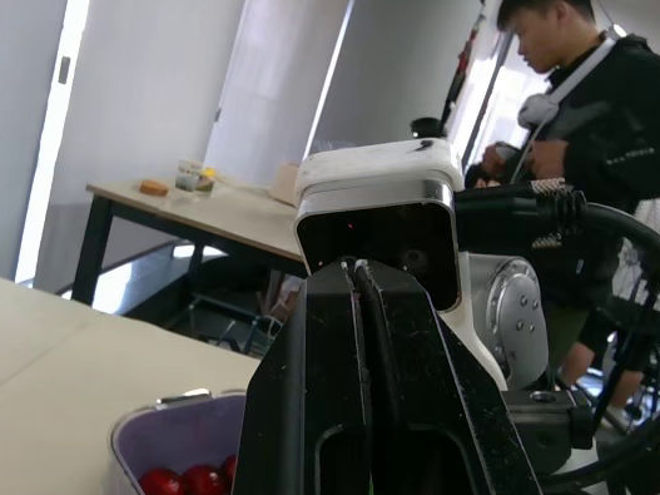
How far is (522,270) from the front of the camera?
9.89 inches

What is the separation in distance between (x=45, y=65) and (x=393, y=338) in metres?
1.297

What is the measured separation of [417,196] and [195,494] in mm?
300

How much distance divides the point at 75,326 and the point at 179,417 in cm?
28.1

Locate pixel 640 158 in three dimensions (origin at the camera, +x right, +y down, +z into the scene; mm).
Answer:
(586, -168, 944)

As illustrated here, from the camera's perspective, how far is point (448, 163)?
13.5 cm

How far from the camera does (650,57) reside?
990 mm

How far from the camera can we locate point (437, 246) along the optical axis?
13.8cm

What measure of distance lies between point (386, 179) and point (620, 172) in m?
0.984

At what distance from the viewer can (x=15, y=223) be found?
3.706ft

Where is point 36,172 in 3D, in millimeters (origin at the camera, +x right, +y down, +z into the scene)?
(-708, -182, 1146)

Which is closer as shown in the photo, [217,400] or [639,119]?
[217,400]

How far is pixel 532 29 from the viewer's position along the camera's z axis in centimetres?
106.3

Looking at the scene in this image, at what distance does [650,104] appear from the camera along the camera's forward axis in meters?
0.960

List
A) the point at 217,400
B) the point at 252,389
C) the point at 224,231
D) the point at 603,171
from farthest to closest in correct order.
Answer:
the point at 224,231 → the point at 603,171 → the point at 217,400 → the point at 252,389

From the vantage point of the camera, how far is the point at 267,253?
122.9 cm

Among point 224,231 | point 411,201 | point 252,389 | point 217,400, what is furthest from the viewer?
point 224,231

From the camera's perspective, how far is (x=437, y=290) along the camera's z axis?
0.484 ft

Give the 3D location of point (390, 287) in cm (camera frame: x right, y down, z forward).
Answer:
(0.9, 0.6, 7.7)

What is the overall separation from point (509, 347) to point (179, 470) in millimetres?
259

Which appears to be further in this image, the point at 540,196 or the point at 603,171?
the point at 603,171

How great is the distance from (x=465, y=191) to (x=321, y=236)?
0.139 ft
